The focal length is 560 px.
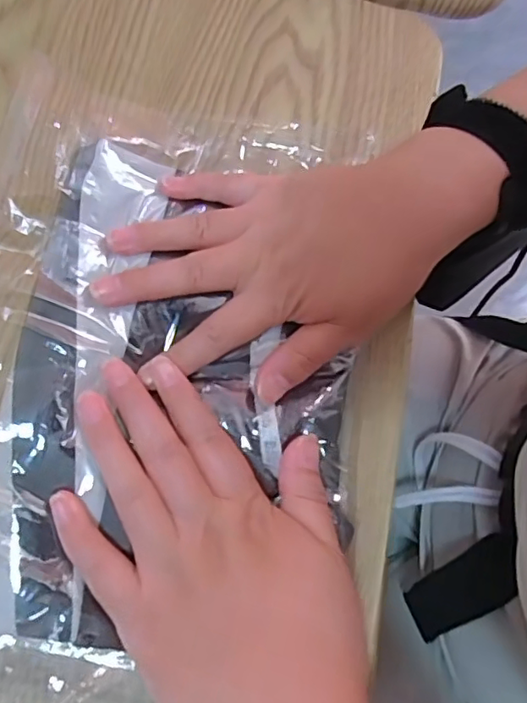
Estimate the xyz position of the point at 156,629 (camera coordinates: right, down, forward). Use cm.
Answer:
(-4.2, 10.1, 22.3)

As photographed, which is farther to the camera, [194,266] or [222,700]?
[194,266]

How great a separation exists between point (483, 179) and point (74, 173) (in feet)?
0.605

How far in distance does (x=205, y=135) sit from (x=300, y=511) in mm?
196

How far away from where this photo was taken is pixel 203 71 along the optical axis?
13.05 inches

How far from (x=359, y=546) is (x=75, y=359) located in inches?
6.23

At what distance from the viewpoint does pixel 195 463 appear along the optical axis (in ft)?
0.800

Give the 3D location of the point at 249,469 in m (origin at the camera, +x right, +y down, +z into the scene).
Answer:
(-0.009, 0.048, 0.253)

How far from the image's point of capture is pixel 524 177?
9.74 inches

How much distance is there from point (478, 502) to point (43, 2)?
1.435 feet

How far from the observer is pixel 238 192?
0.281 m

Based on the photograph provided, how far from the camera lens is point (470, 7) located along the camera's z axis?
1.183 feet

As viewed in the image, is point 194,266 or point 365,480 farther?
point 365,480

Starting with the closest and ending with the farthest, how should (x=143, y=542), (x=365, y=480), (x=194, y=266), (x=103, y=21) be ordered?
(x=143, y=542), (x=194, y=266), (x=365, y=480), (x=103, y=21)

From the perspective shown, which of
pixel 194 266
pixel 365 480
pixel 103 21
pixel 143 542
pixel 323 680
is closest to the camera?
pixel 323 680

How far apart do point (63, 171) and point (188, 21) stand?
0.544 ft

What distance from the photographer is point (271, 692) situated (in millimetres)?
195

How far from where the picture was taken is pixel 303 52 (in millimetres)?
339

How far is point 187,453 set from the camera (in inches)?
9.61

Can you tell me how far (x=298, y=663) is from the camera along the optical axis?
0.660 ft

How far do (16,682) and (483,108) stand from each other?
326 mm

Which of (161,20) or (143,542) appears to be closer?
(143,542)

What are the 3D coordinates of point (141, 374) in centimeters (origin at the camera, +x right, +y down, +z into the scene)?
(-5.8, 0.8, 25.9)
